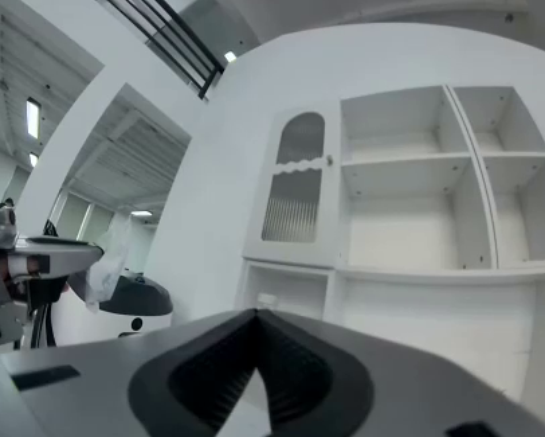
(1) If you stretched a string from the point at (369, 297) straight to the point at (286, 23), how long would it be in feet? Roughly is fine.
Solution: 17ft.
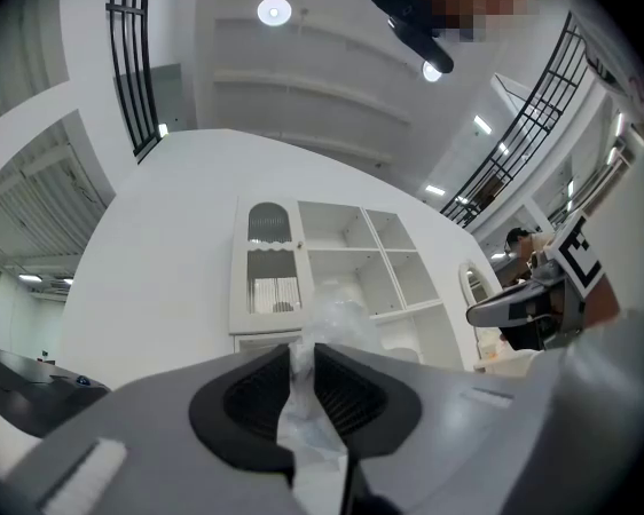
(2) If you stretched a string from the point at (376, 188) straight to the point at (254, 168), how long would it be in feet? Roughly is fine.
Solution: 4ft.
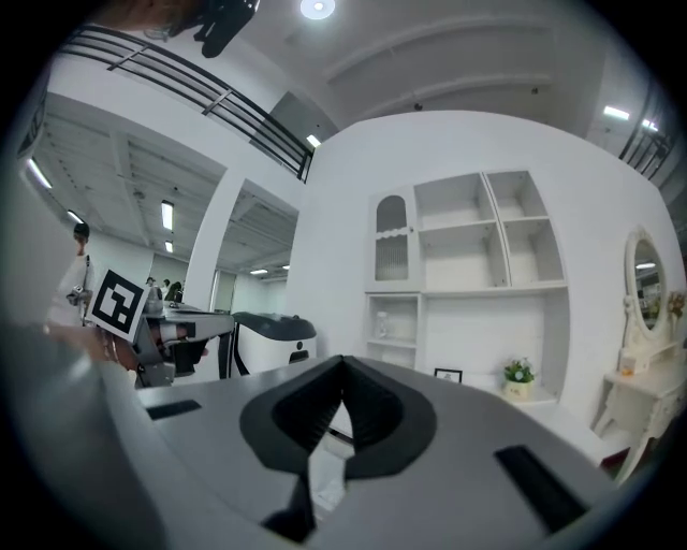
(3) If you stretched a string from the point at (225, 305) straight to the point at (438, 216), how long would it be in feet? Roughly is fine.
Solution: 25ft.
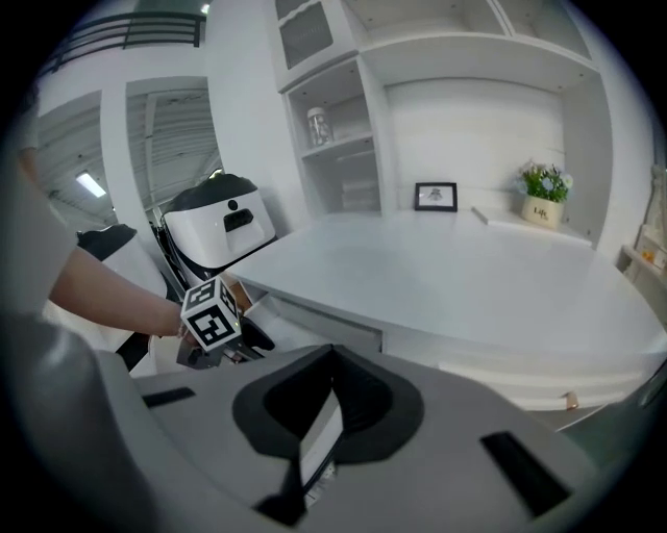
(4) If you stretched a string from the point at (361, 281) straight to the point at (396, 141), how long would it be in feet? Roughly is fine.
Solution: 2ft.
